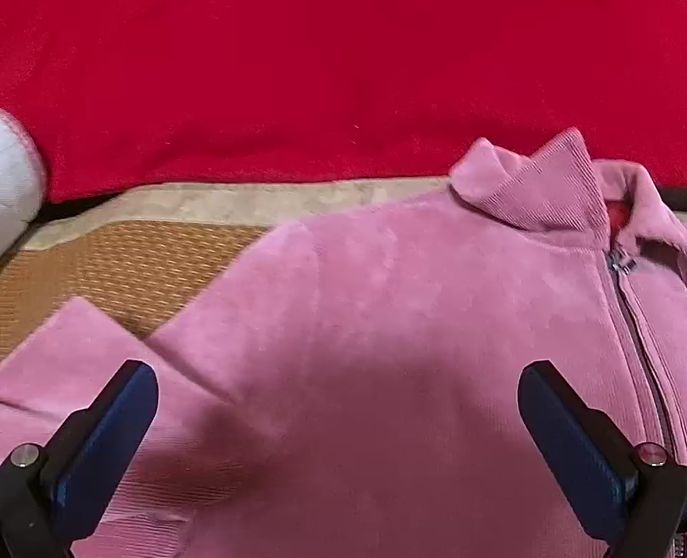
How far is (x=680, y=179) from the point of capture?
0.304 meters

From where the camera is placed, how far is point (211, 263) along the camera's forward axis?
293mm

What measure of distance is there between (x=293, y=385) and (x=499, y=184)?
17.8cm

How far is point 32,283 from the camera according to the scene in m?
0.313

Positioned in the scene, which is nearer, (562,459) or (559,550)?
(562,459)

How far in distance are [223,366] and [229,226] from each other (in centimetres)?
13.8

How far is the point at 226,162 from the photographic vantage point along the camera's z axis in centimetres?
38.0

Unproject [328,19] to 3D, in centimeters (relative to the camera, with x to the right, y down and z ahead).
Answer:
(-1.3, -23.8, 34.0)

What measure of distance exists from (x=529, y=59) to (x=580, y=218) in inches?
6.76

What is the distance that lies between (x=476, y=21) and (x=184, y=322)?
34.3cm

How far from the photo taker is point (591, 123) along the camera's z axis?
31.4 centimetres

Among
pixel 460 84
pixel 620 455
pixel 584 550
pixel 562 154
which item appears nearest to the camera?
pixel 620 455

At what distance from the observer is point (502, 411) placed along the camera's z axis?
188 mm

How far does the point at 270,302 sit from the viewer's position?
0.241 metres

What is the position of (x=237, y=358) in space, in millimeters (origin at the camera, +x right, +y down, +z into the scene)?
(-56, 43, 221)

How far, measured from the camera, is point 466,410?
0.627ft

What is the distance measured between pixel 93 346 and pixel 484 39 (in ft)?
1.239

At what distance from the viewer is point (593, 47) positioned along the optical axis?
298 mm

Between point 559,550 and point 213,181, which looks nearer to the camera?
point 559,550

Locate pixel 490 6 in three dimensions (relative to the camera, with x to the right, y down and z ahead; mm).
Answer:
(136, -243, 312)

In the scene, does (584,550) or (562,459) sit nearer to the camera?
(562,459)

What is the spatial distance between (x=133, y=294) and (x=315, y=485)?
0.186 m

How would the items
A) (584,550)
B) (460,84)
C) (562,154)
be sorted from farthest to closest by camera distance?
(460,84)
(562,154)
(584,550)
